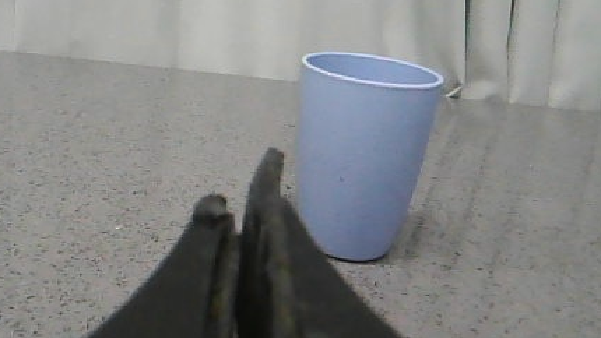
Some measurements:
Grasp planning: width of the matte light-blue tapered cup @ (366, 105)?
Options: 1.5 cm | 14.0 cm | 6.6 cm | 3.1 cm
6.6 cm

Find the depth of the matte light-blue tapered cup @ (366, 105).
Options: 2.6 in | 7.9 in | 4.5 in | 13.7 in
13.7 in

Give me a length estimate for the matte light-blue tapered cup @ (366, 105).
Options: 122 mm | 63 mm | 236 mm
122 mm

